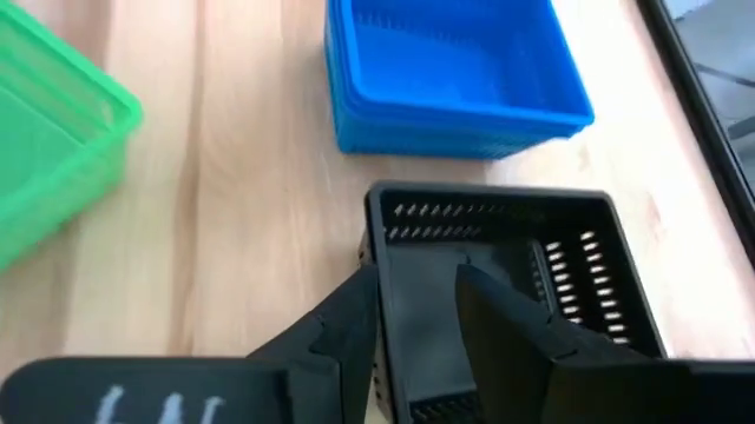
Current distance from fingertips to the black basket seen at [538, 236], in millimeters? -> 166
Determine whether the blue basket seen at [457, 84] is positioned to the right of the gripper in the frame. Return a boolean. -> true
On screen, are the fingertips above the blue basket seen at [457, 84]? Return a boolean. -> false
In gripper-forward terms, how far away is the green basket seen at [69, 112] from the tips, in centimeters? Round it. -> 7
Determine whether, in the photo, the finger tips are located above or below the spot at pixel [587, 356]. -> above
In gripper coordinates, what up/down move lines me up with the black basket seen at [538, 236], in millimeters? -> down by 44
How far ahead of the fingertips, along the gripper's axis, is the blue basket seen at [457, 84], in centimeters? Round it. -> 20
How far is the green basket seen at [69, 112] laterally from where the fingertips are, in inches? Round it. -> left by 5
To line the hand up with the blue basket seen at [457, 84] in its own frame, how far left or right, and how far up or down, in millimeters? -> right by 49 / up by 47
